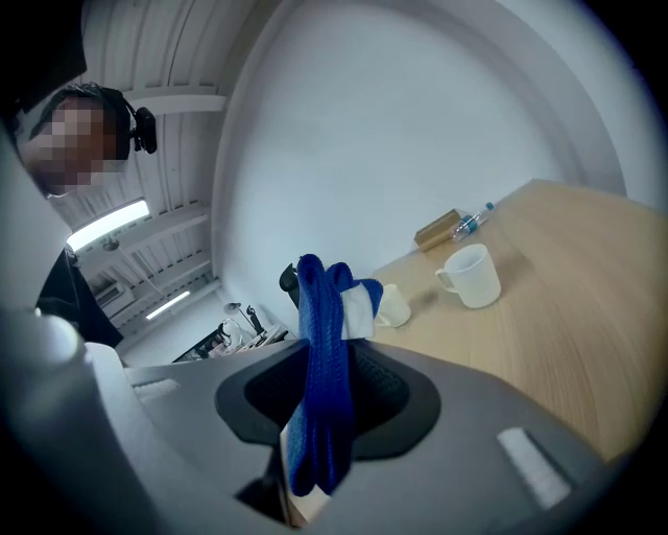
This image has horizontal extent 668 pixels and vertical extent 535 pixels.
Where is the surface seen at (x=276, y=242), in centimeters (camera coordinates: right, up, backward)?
(-55.5, 20.3, -145.7)

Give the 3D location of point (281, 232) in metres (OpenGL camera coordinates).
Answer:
(-0.467, 0.281, -1.348)

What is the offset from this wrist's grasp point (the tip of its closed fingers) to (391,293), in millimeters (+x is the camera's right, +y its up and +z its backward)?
(151, -19, -266)

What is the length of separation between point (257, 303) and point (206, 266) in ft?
5.25

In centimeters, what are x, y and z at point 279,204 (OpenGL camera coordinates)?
(-44.6, 48.9, -120.5)

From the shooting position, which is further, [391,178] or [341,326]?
[391,178]

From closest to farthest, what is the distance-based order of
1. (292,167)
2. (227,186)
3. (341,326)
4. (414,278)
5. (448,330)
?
(341,326) → (448,330) → (414,278) → (292,167) → (227,186)

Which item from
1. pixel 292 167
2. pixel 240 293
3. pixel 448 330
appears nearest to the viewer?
pixel 448 330

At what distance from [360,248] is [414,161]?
0.57 m

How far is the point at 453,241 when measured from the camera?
0.53 m

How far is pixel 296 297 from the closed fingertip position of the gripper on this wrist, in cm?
119.5

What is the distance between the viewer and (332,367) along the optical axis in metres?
0.09

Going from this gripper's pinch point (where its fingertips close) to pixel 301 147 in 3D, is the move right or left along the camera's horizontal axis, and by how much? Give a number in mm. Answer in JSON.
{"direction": "left", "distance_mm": 202}

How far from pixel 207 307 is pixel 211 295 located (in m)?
0.32

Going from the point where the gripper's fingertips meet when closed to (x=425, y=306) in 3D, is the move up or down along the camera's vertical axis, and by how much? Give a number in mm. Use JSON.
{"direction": "down", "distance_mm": 56}

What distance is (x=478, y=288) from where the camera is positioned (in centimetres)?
22.1

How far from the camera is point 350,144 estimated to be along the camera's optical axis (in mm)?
714

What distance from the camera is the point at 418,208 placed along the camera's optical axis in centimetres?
69.0

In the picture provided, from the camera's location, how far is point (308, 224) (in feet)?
3.74

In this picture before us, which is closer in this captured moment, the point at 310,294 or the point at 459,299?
the point at 310,294

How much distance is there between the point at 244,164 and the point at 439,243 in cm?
165.8

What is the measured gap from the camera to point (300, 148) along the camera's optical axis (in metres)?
0.88

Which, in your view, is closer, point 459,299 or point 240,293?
point 459,299

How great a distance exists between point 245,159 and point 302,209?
80.2cm

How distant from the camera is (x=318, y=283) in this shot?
0.340 ft

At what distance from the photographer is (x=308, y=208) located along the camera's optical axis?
1.07 m

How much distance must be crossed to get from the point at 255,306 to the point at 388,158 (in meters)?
3.00
